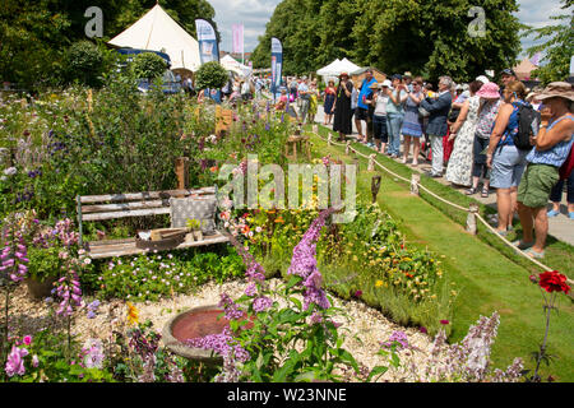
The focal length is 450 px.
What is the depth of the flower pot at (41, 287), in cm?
425.4
